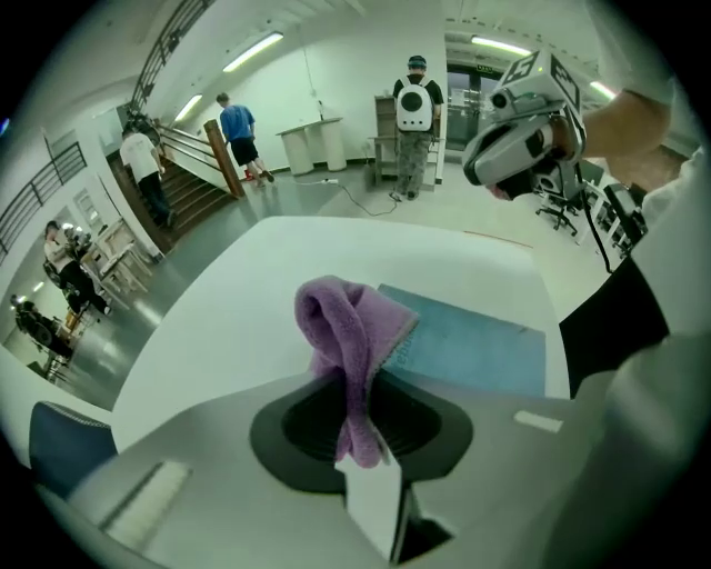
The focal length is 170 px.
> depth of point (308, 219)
0.37 m
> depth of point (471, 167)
0.12 m
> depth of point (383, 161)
2.23 m
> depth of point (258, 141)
2.42 m
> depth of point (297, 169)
2.46 m
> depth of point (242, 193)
2.15 m
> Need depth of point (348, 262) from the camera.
0.26 m
